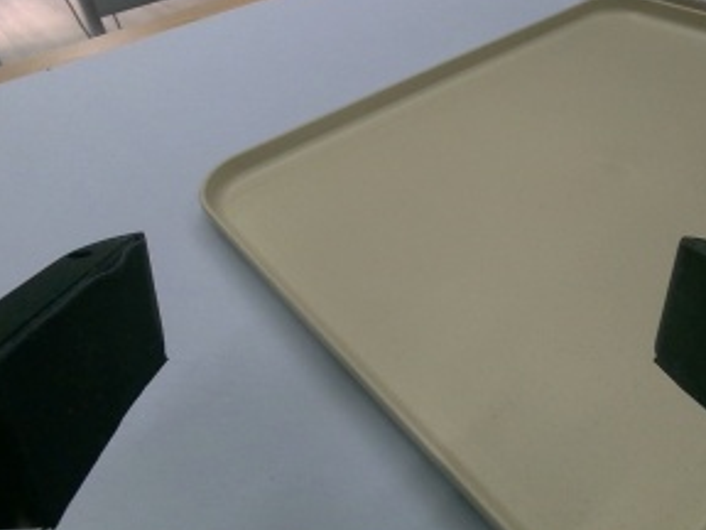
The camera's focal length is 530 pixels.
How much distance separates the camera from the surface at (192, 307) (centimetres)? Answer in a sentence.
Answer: Looking through the camera, the surface at (192, 307) is about 23.4 centimetres away.
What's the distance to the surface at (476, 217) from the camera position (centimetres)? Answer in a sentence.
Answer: The image puts the surface at (476, 217) at a depth of 25.8 centimetres.
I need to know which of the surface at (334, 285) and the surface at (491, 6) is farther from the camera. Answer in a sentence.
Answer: Checking the surface at (334, 285) against the surface at (491, 6), the farther from the camera turns out to be the surface at (491, 6).
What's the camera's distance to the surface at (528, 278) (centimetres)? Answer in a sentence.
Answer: The z-distance from the camera to the surface at (528, 278) is 22.8 centimetres.
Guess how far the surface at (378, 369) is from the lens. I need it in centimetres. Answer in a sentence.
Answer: The surface at (378, 369) has a depth from the camera of 20.1 centimetres.
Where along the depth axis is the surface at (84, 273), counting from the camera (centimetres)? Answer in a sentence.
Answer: The surface at (84, 273) has a depth from the camera of 7.9 centimetres.
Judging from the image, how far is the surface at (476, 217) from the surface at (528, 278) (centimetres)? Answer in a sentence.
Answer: The distance from the surface at (476, 217) to the surface at (528, 278) is 4.5 centimetres.
